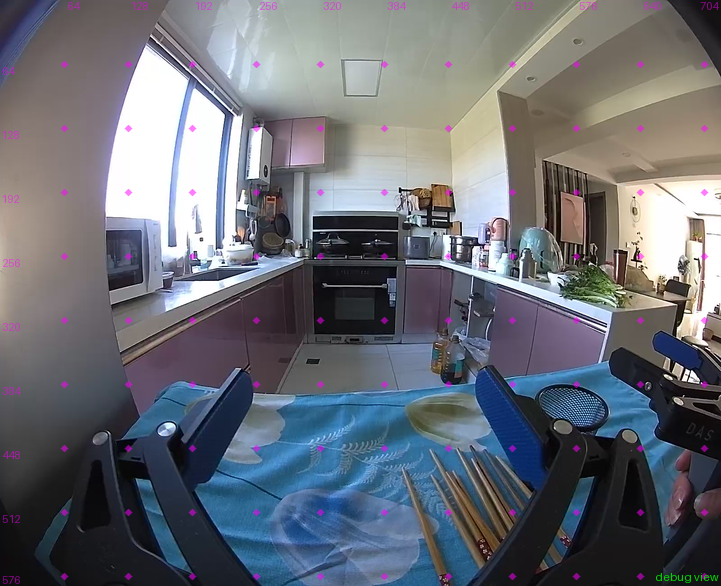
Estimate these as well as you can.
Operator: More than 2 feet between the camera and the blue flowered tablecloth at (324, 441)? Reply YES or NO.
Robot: NO
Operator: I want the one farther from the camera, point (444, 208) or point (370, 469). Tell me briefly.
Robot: Point (444, 208) is deeper.
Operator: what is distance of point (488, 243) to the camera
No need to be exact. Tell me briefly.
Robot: Looks like 6 feet.
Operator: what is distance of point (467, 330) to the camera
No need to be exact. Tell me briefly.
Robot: I'd estimate 6 feet.
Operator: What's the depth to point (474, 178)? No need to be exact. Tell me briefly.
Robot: I'd say 7 feet.
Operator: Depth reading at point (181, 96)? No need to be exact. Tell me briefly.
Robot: It's 4 feet away.
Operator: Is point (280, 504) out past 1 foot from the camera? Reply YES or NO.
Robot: NO
